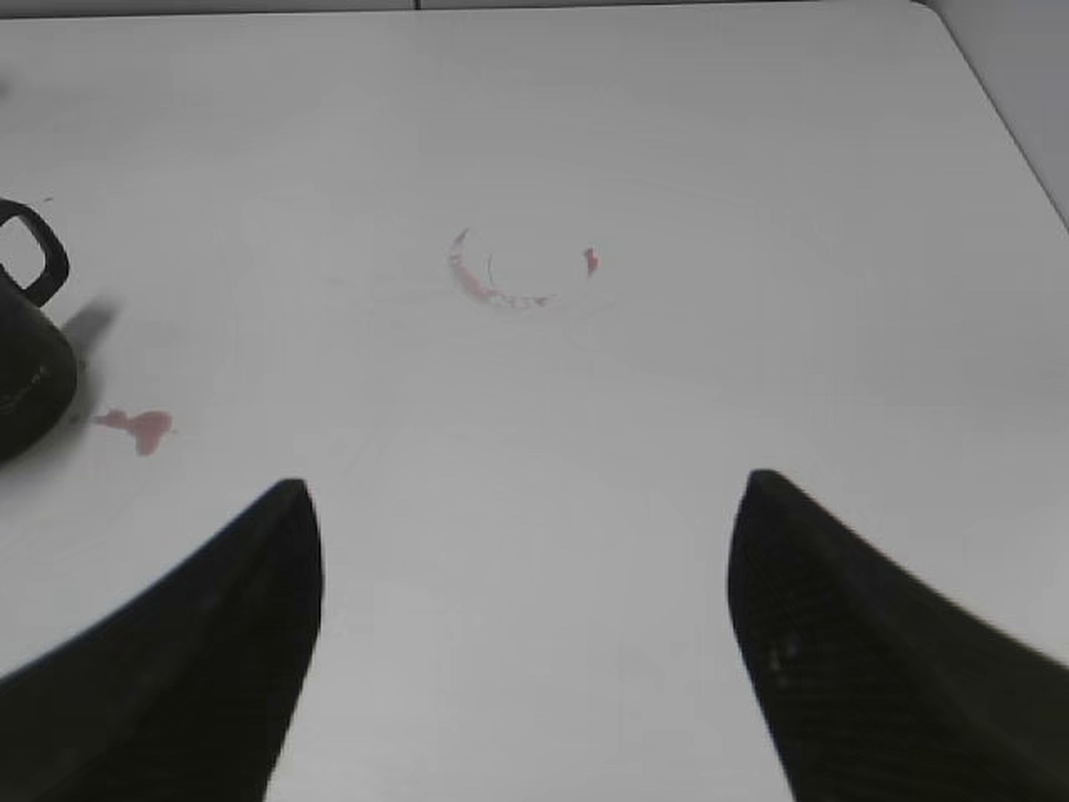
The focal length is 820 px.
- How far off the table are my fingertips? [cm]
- 21.1 cm
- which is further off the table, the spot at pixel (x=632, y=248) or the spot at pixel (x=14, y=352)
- The spot at pixel (x=14, y=352)
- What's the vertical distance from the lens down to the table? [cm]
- 32.3 cm
